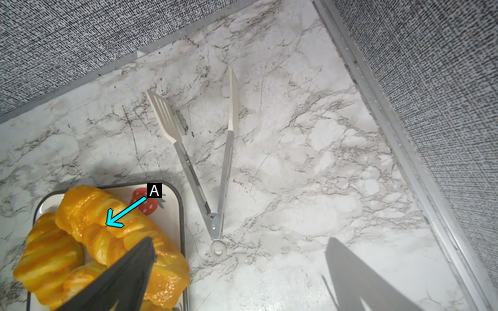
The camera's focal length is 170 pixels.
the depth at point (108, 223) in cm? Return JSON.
{"estimate_cm": 25.8}

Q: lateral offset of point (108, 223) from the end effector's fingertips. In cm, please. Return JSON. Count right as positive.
{"right_cm": -19.6}

